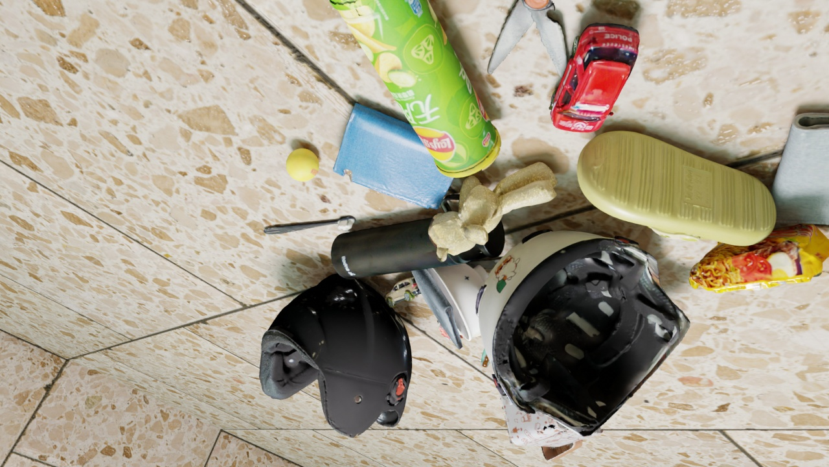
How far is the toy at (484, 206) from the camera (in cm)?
65.7
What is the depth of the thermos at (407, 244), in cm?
78.6
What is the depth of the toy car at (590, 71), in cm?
50.5
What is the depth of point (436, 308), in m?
0.83
